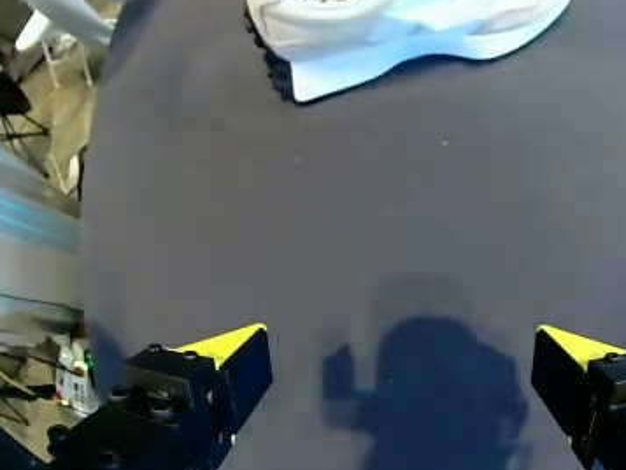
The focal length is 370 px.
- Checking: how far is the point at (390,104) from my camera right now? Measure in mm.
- 266 mm, roughly.
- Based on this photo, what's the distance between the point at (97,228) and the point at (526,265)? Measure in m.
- The distance is about 0.382 m.
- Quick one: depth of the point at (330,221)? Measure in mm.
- I'd estimate 261 mm.
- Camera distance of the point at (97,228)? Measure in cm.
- About 33.1 cm.
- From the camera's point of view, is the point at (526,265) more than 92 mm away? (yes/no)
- yes
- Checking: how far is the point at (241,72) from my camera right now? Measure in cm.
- Around 31.6 cm.
